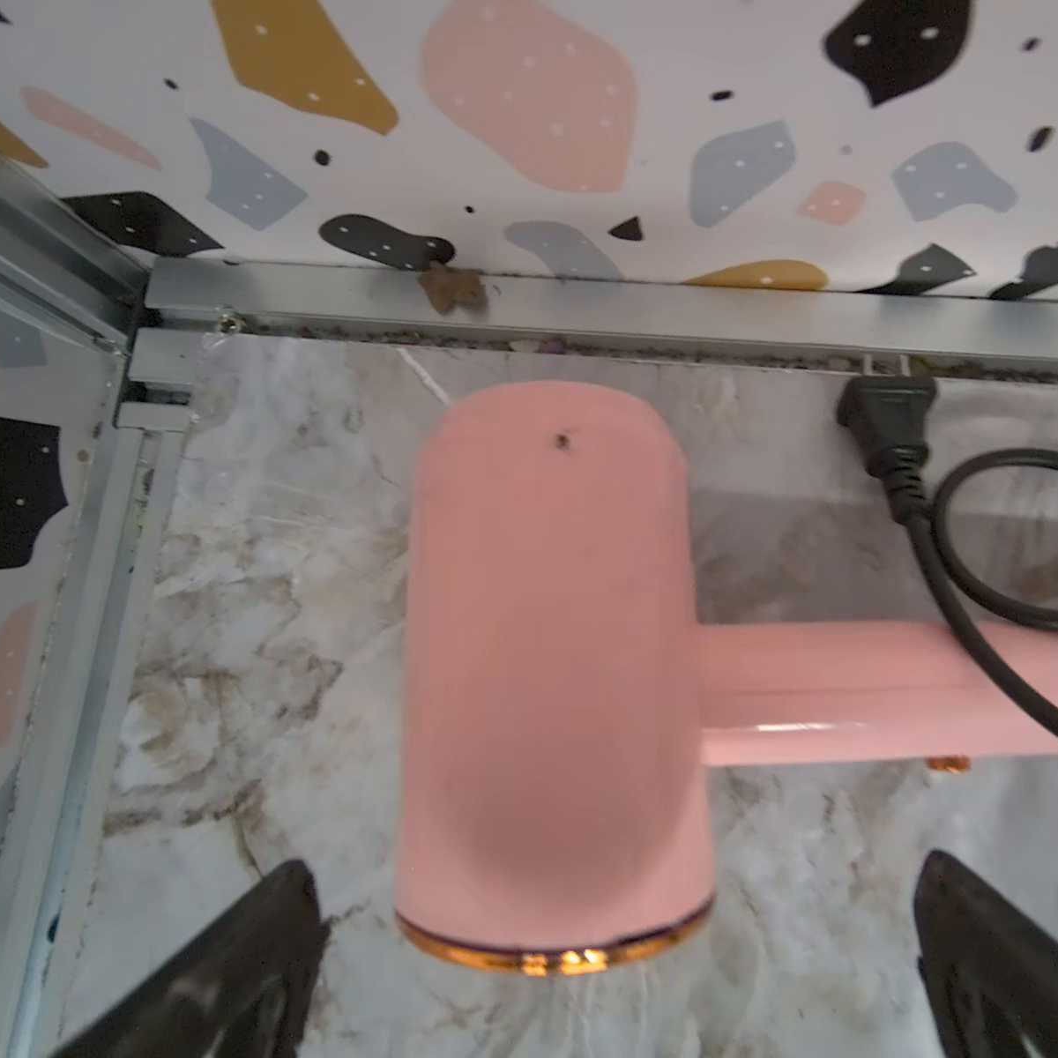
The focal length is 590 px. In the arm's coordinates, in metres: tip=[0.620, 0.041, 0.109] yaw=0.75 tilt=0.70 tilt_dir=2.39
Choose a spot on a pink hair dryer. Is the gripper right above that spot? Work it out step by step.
Pink hair dryer: pixel (577, 703)
Where the gripper would land: (626, 838)
Gap right in the picture ≈ -0.011 m
Gap up in the picture ≈ 0.027 m
Picture right, in the arm's axes = (cos(yaw), sin(yaw)) = (cos(0.75), sin(0.75)) = (0.732, 0.682)
Picture up, in the arm's axes = (-sin(yaw), cos(yaw)) = (-0.682, 0.732)
Move = gap right * picture right + gap up * picture up = -0.011 * (0.732, 0.682) + 0.027 * (-0.682, 0.732) = (-0.026, 0.012) m
New position = tip + move = (0.620, 0.041) + (-0.026, 0.012) = (0.594, 0.053) m
Distance to move = sqrt((-0.026)^2 + 0.012^2) = 0.029 m
Lined up (within 0.02 m)? 0.029 >= 0.02, so no
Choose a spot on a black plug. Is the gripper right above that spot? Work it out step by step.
Black plug: pixel (888, 402)
Where the gripper would land: (626, 838)
Gap right in the picture ≈ 0.080 m
Gap up in the picture ≈ 0.111 m
Picture right, in the arm's axes = (cos(yaw), sin(yaw)) = (cos(0.75), sin(0.75)) = (0.732, 0.682)
Picture up, in the arm's axes = (-sin(yaw), cos(yaw)) = (-0.682, 0.732)
Move = gap right * picture right + gap up * picture up = 0.080 * (0.732, 0.682) + 0.111 * (-0.682, 0.732) = (-0.017, 0.136) m
New position = tip + move = (0.620, 0.041) + (-0.017, 0.136) = (0.603, 0.177) m
Distance to move = sqrt((-0.017)^2 + 0.136^2) = 0.137 m
Lined up (within 0.02 m)? 0.137 >= 0.02, so no
